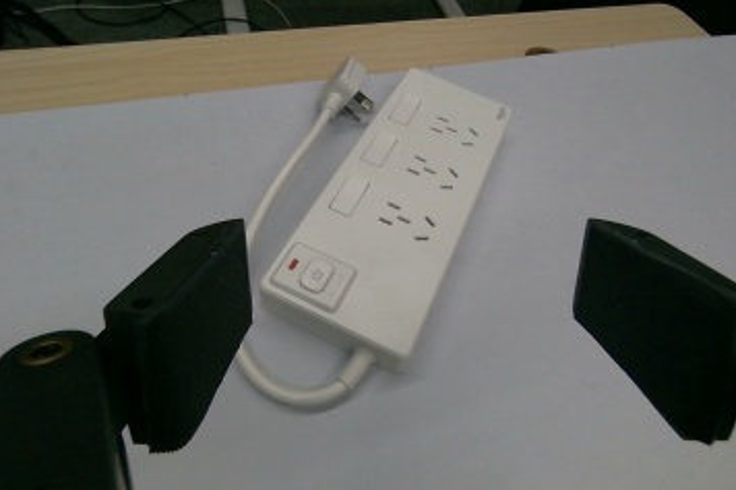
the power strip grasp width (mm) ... 84
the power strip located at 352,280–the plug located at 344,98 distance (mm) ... 145
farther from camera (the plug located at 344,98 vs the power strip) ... plug
